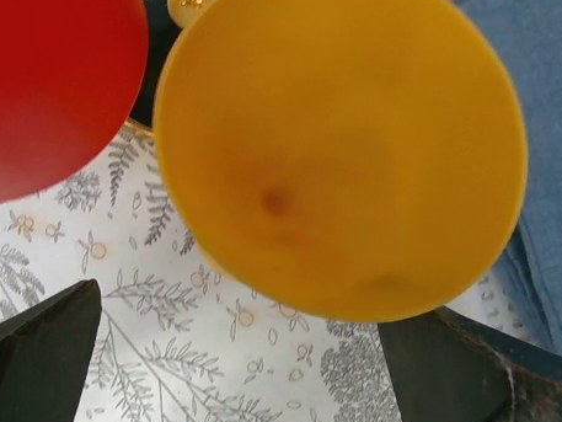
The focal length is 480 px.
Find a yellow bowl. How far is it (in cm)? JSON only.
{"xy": [379, 85], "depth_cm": 13.3}
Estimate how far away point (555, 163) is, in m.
0.24
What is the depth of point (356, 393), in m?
0.26
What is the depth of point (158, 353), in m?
0.26
